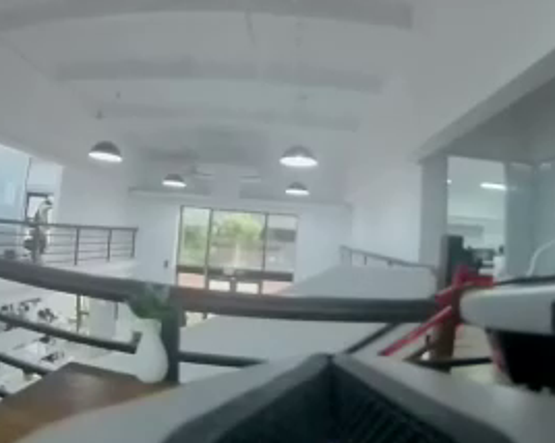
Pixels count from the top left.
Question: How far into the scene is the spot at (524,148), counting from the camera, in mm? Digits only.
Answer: 3492

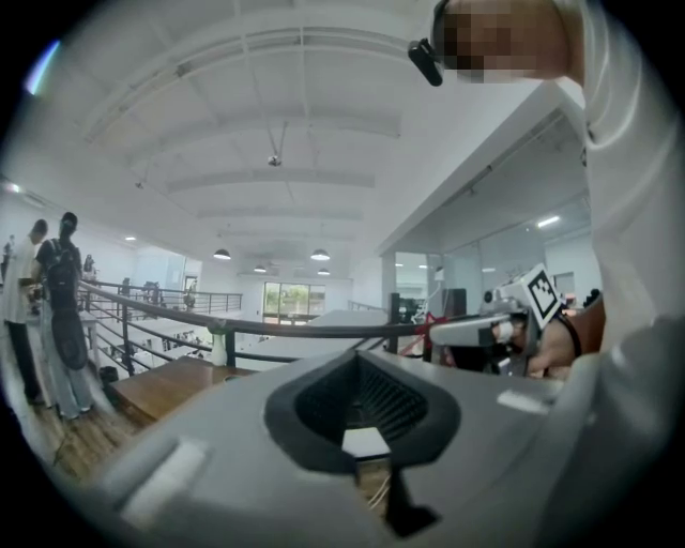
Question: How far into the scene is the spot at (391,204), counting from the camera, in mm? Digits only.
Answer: 2561

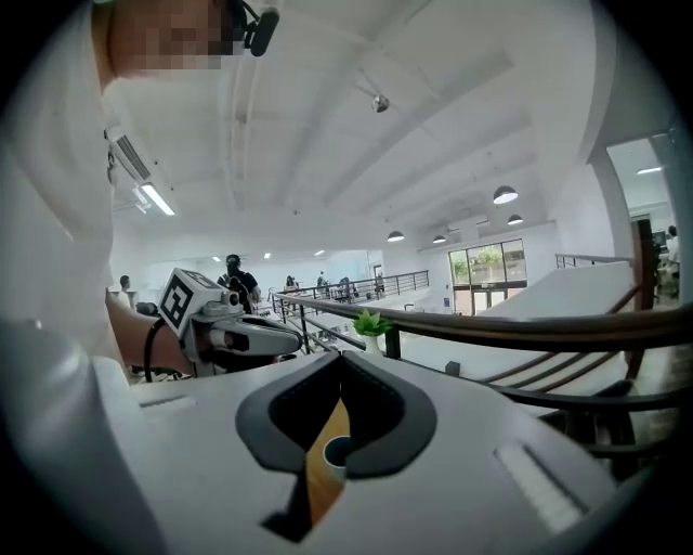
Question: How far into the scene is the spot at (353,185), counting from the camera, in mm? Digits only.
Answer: 4392

